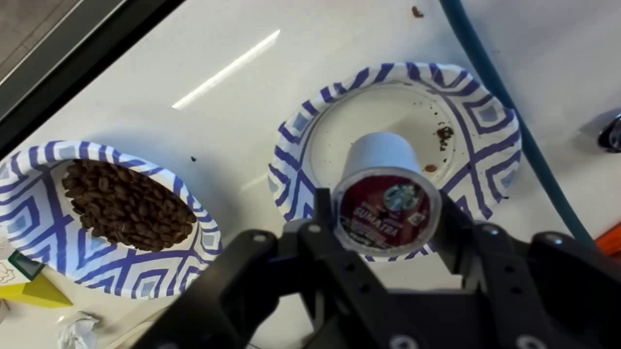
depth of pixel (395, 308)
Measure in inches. 3.1 inches
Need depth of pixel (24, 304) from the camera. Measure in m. 0.375 metres
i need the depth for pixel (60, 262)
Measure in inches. 11.1 inches
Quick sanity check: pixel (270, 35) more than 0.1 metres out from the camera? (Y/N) Y
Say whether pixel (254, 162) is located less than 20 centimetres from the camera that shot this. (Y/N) N
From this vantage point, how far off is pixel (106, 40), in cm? 21.0 centimetres
